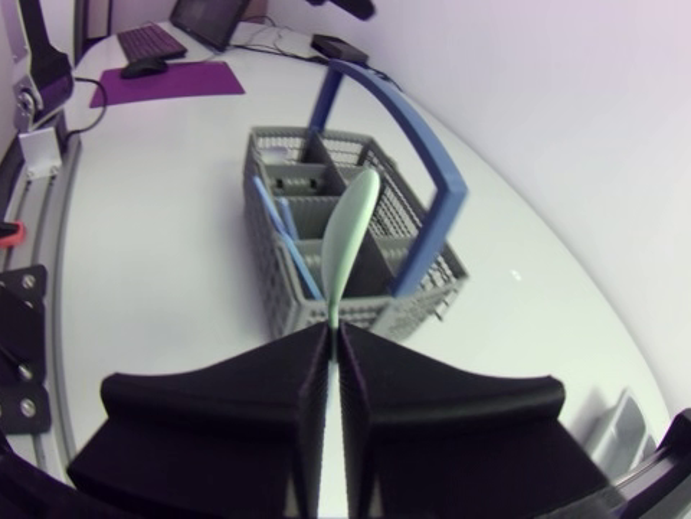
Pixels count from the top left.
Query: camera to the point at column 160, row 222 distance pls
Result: 347 millimetres from the camera.
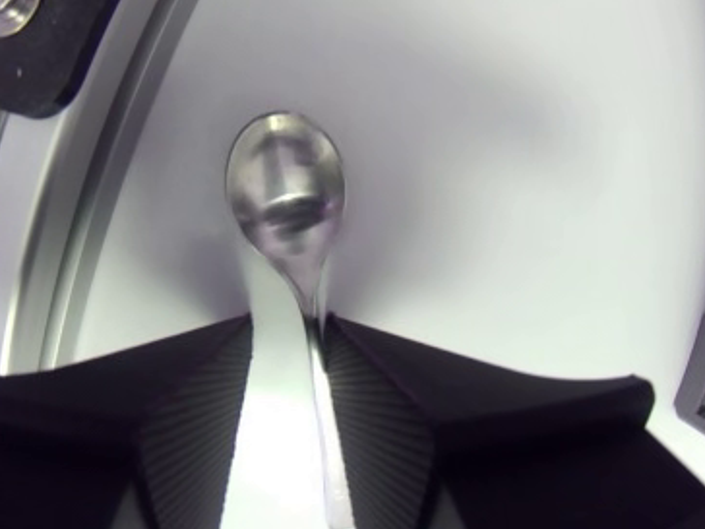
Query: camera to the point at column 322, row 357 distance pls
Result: 114 millimetres from the camera.
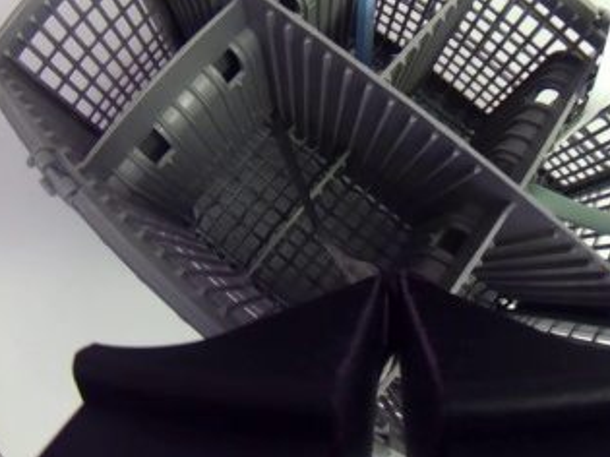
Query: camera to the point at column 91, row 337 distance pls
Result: 218 millimetres from the camera.
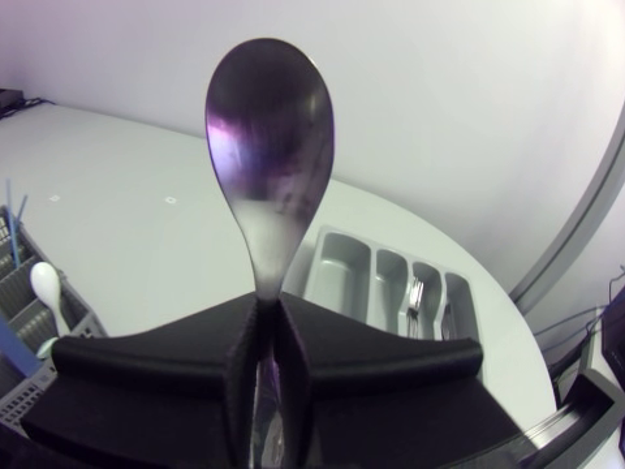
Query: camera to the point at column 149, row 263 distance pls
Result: 372 millimetres from the camera.
